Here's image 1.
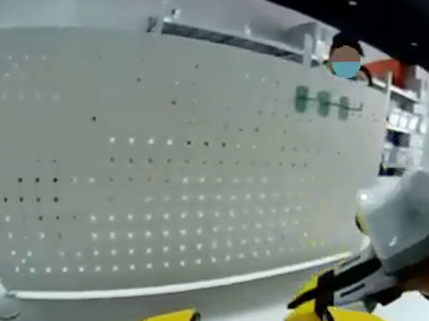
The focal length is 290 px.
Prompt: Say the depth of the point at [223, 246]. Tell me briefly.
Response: 43.7 centimeters from the camera.

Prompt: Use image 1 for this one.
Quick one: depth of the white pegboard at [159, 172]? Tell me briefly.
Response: 38.0 centimeters, roughly.

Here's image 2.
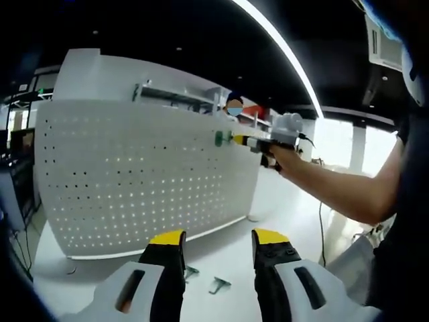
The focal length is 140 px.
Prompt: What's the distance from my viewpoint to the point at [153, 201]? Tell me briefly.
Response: Looks like 30.4 centimeters.

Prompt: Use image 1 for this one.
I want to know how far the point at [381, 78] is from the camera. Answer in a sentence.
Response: The depth is 389.6 centimeters.

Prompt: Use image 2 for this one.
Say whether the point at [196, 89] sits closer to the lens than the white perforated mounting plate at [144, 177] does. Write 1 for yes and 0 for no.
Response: 0

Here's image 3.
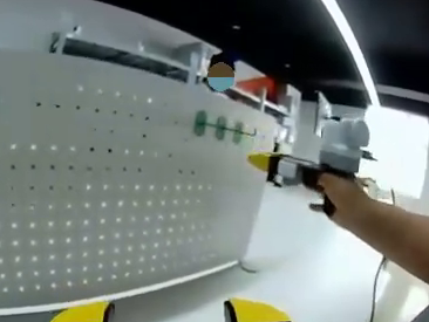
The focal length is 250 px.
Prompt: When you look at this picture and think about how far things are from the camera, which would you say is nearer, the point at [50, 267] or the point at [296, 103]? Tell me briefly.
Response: Closer: the point at [50, 267]

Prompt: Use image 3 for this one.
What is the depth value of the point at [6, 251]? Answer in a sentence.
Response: The point at [6, 251] sits about 22.1 centimeters away.

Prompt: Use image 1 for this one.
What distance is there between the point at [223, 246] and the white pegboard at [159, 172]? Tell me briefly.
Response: roughly 15.9 centimeters

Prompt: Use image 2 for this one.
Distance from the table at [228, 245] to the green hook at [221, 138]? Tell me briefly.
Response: Around 32.9 centimeters.

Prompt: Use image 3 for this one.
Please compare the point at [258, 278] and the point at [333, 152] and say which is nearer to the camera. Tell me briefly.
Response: The point at [333, 152], by the look of it.

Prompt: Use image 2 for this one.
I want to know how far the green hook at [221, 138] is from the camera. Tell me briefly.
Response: 39.8 centimeters from the camera.

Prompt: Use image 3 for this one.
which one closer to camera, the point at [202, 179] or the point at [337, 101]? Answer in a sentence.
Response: The point at [202, 179] is closest.

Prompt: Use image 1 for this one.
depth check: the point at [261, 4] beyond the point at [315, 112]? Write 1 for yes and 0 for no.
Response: 1

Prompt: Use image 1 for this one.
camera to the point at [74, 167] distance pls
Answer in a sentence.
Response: The point at [74, 167] sits about 33.7 centimeters away.

